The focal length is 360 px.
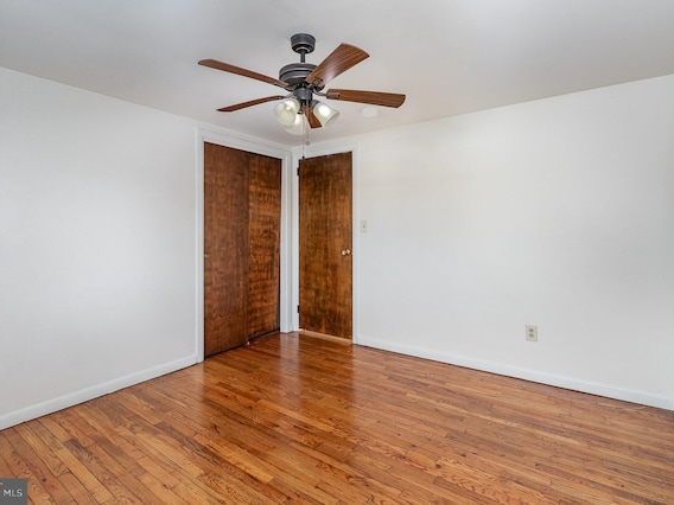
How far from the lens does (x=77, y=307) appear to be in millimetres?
2506

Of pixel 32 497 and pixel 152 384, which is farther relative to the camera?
pixel 152 384

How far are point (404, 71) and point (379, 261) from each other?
188 cm

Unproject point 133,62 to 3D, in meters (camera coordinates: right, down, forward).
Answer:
(-1.21, -1.13, 2.11)

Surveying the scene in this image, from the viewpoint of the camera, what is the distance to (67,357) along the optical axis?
2.45m

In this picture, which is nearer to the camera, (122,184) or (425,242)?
(122,184)

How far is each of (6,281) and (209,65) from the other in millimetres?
1891

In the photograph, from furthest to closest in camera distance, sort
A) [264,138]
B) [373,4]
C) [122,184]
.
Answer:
[264,138]
[122,184]
[373,4]

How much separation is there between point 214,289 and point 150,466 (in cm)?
184

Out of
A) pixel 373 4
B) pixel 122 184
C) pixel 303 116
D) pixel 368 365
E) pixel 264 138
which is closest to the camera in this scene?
pixel 373 4

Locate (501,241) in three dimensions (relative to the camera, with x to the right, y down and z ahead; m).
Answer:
(1.36, -0.09, 3.06)

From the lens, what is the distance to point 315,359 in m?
3.42

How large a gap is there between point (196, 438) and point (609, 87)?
356cm

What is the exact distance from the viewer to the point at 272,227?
4.18 metres

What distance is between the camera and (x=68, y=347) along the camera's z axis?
246cm

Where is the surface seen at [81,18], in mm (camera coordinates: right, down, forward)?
(-1204, -1102, 1667)

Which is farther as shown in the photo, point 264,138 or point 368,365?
point 264,138

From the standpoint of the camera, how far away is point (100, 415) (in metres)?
2.35

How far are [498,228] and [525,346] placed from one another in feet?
3.22

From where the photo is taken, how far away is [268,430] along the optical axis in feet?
7.16

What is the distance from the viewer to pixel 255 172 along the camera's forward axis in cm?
393

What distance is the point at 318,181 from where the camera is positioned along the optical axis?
4.13 meters

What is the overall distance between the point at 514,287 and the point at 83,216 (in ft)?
10.9
